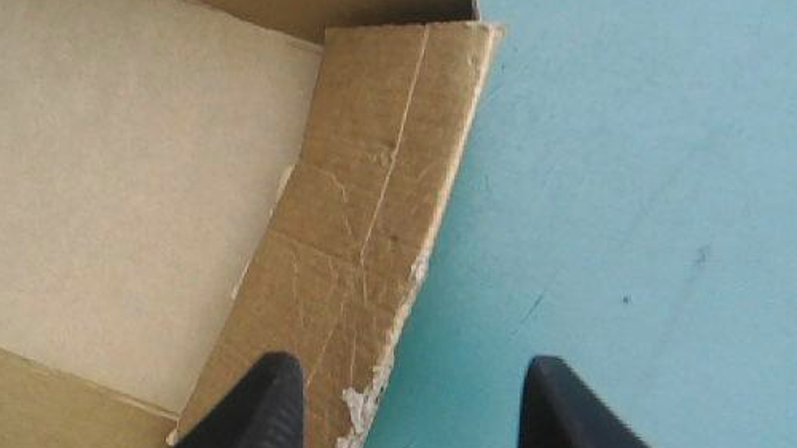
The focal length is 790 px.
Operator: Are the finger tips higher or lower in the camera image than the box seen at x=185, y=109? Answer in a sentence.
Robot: In the camera image, the finger tips appear lower than the box seen at x=185, y=109.
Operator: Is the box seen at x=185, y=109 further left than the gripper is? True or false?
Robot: True
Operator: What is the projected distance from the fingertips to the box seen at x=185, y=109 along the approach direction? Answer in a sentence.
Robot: To be level with the box seen at x=185, y=109, the gripper must still advance 23.4 centimetres.
